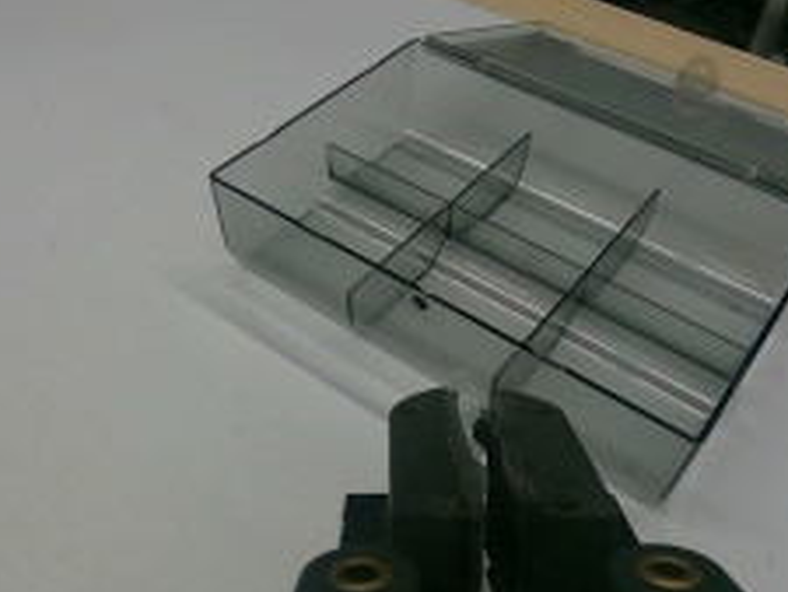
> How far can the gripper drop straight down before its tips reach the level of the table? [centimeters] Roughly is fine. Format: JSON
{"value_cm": 12}
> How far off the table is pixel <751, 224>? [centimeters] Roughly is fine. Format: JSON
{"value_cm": 2}
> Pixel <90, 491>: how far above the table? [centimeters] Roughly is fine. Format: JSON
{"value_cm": 0}
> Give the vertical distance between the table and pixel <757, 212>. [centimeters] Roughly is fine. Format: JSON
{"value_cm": 3}
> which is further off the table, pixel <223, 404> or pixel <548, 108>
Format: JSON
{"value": "pixel <548, 108>"}
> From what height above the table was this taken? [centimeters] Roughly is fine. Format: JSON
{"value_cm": 21}
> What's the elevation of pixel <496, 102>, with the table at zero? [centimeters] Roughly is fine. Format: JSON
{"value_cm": 3}
